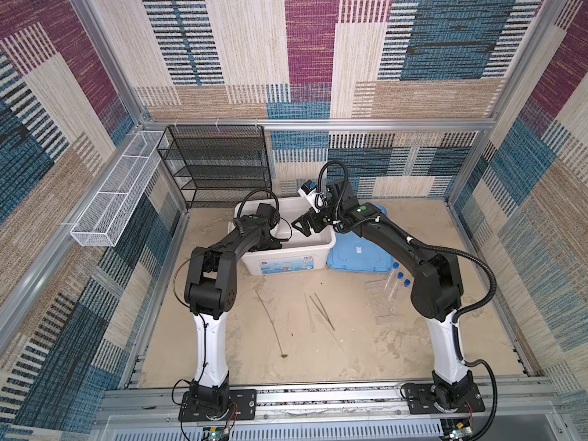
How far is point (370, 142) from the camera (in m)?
1.074
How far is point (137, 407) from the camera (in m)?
0.749
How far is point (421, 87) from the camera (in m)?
0.909
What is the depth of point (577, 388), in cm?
70.4
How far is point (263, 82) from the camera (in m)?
0.875
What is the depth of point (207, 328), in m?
0.590
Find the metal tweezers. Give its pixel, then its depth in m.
(326, 316), 0.901 m
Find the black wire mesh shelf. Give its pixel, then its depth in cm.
(207, 162), 110.9 cm
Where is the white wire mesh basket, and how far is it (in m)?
(104, 223), 0.711 m
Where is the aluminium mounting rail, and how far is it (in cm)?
(370, 404), 75.2 cm
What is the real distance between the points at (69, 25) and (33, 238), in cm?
53.0
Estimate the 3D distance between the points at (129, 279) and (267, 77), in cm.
76.7
